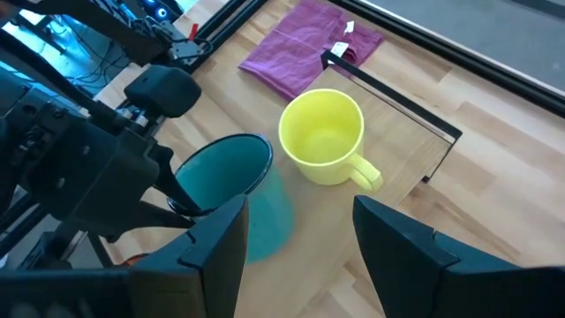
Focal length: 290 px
how much further does the gripper need to advance to be level with the yellow mug seen at (320, 124)
I need it in cm. Just the number.
23
State the lateral offset of the yellow mug seen at (320, 124) with respect to the gripper tips. I need it in cm. Just the number. Count left as positive.
-3
